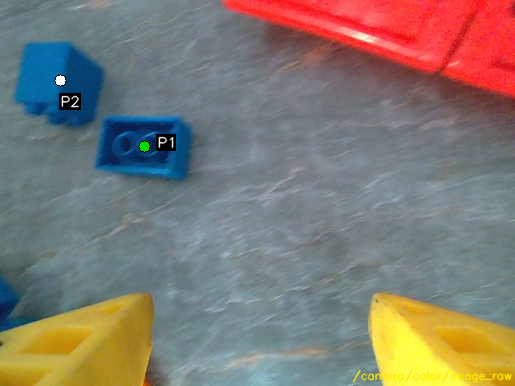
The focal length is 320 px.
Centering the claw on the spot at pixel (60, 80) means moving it 118 millimeters left and 51 millimeters up.
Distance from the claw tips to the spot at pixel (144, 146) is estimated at 123 millimeters.
